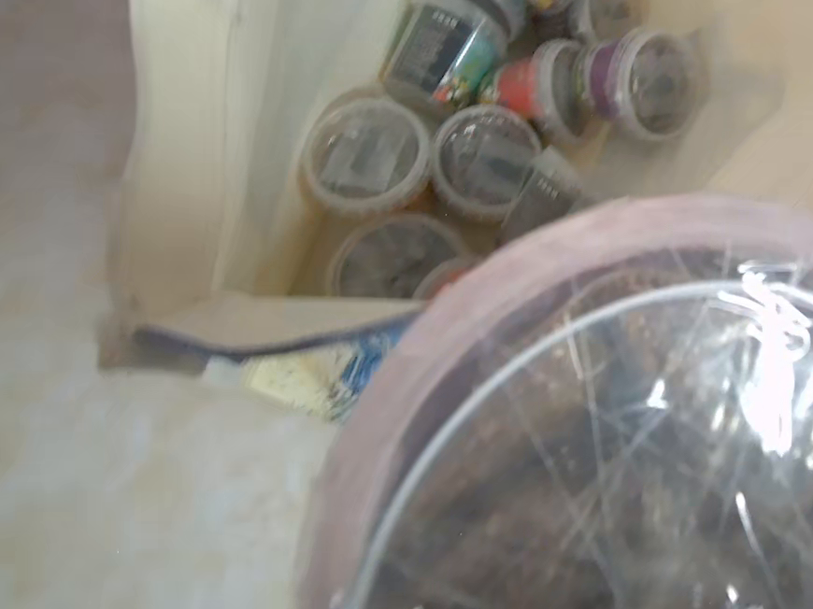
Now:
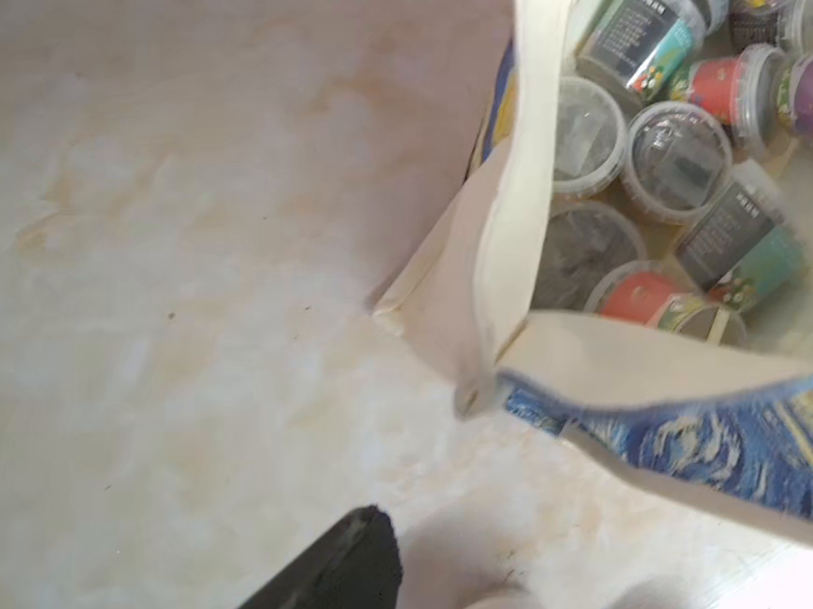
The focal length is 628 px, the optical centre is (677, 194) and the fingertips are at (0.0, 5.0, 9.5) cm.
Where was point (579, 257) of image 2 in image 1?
[398, 267]
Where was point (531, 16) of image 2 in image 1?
[157, 39]
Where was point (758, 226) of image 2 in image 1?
[559, 205]
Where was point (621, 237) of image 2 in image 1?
[439, 242]
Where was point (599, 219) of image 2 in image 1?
[415, 229]
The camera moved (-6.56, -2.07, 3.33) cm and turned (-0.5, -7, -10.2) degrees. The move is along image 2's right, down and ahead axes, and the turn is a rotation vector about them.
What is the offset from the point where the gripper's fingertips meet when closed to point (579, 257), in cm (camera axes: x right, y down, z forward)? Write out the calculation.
Same point in image 1: (398, 267)
Lens distortion: small
Without the rotation = (398, 267) rotated by (0.5, 7, 10.2) degrees = (478, 217)
Disparity in x = 478 - 579 = -101 px
Pixels from centre = 478 - 677 = -199 px
Depth = (focal length * move right - pixels from centre * move ahead) / disparity = (628 * (-6.56) - (-199) * 3.33) / (-101) = (-4119.68 - (-662.67)) / (-101) = -3457.01 / (-101) = 34.2 cm
Right of the camera ~ -5.3 cm
Down from the camera ~ 3.2 cm
Offset = (right, down, depth) - fingertips = (-5.3, 3.2, 34.2) - (0.0, 5.0, 9.5) = (-5.3, -1.8, 24.7) cm
Between the fingers? no
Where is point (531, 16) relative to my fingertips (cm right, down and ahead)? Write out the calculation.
Same point in image 1: (157, 39)
Lens distortion: small
Without the rotation = (157, 39) rotated by (0.5, 7, 10.2) degrees = (305, -30)
Disparity in x = 305 - 531 = -226 px
Pixels from centre = 305 - 677 = -372 px
Depth = (focal length * move right - pixels from centre * move ahead) / disparity = (628 * (-6.56) - (-372) * 3.33) / (-226) = (-4119.68 - (-1238.76)) / (-226) = -2880.92 / (-226) = 12.7 cm
Right of the camera ~ -3.0 cm
Down from the camera ~ -3.4 cm
Offset = (right, down, depth) - fingertips = (-3.0, -3.4, 12.7) - (0.0, 5.0, 9.5) = (-3.0, -8.4, 3.2) cm
Between the fingers? no
